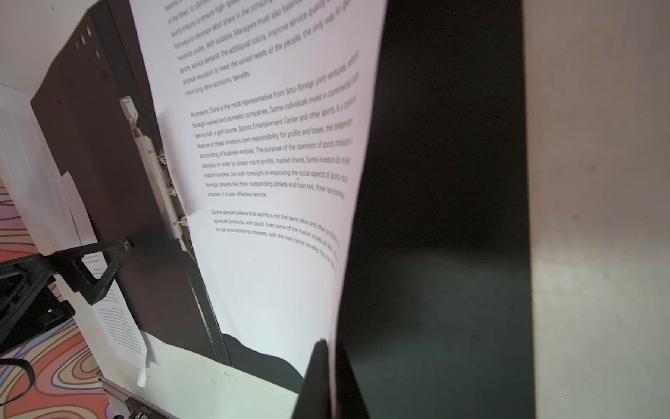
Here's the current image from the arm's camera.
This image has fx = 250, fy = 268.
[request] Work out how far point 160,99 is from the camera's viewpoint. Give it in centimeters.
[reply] 17.6 centimeters
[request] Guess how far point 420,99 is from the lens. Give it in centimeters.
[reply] 10.2 centimeters
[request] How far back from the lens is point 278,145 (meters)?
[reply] 0.136 meters
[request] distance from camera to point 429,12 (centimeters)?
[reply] 9.3 centimeters
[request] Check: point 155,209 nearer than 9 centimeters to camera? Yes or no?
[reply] No
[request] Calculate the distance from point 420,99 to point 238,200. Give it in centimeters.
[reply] 12.1 centimeters
